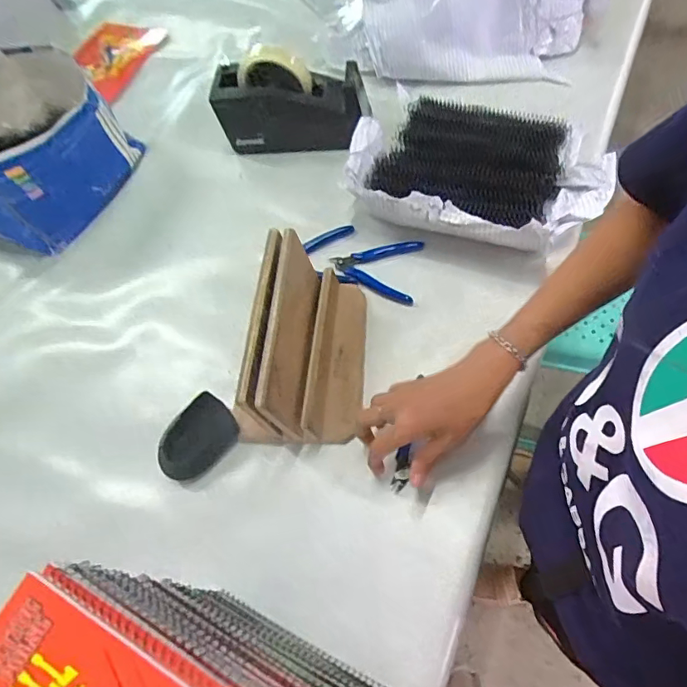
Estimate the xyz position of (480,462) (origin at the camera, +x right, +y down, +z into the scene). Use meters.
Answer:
(0.148, 0.126, 0.493)

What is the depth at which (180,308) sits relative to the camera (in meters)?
0.66

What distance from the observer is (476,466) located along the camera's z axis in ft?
1.62

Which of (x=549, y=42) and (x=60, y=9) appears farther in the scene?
(x=60, y=9)

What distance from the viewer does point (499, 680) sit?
102.3cm

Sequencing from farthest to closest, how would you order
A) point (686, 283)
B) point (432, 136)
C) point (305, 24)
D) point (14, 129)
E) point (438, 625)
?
point (305, 24) > point (14, 129) > point (432, 136) > point (438, 625) > point (686, 283)

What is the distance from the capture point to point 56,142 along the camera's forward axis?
25.02 inches

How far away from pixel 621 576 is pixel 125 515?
1.583 ft

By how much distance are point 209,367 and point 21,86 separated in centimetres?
47.2

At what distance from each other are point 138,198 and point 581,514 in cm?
69.8

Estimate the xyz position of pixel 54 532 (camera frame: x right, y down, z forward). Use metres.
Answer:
(-0.290, 0.198, 0.561)

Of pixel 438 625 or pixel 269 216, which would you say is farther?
pixel 269 216

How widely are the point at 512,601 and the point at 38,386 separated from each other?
1016 mm

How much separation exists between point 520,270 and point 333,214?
0.26 metres

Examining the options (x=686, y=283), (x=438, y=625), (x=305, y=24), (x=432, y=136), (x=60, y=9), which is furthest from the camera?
(x=60, y=9)

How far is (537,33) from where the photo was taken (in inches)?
27.03

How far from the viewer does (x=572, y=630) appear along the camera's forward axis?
0.36m

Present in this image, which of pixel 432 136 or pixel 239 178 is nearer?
pixel 432 136

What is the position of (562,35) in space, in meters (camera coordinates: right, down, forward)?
(0.326, -0.452, 0.690)

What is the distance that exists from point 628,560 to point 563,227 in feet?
1.36

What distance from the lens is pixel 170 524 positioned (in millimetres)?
538

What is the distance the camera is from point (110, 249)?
71.5 cm

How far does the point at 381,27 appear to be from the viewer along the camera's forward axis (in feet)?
2.29
